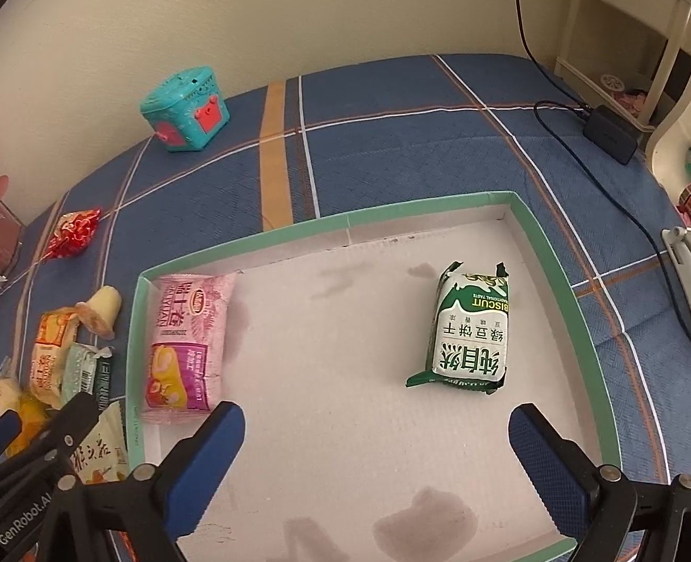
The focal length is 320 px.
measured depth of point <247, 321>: 8.2 inches
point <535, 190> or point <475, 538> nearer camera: Point <475, 538>
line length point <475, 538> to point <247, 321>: 7.8 inches
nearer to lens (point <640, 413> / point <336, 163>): Point <640, 413>
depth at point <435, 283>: 8.0 inches
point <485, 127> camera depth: 10.8 inches
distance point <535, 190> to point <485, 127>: 3.6 inches
